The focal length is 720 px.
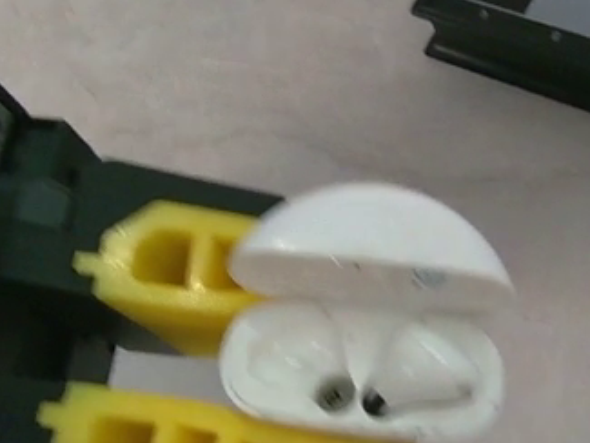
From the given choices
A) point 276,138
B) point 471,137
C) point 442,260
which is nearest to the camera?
point 442,260

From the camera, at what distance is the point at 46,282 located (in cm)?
12.6

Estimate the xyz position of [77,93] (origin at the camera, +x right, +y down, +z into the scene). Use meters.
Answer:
(-0.141, -0.084, 0.496)

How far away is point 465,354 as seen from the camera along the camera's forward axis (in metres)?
0.116

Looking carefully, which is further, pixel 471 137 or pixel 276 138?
pixel 276 138

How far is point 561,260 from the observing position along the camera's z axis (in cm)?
34.4

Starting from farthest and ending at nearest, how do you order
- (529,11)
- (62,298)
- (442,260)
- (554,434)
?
(529,11)
(554,434)
(62,298)
(442,260)

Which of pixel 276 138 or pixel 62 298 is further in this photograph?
pixel 276 138

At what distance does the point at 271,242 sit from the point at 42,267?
0.133ft

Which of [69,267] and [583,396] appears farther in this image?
[583,396]

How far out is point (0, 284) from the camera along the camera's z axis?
0.128 meters

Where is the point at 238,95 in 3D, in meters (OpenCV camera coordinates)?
(-0.033, -0.077, 0.451)

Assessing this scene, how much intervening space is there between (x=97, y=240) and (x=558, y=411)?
0.262 metres

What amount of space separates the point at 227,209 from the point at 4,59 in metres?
0.451

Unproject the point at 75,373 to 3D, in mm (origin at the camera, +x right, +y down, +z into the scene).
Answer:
(-47, 33, 163)

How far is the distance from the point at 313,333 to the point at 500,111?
0.971 feet

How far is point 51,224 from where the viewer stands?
0.423 feet

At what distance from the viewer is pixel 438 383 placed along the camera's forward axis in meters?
0.114

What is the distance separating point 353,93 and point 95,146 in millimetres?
170

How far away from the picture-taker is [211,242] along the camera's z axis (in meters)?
0.133

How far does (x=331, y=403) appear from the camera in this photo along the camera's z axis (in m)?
0.120

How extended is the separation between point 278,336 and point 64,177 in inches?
2.73

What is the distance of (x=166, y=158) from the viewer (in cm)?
45.2
